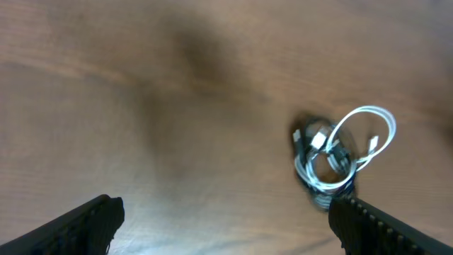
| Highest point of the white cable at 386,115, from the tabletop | 1 inch |
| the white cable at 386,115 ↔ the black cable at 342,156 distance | 5 inches |
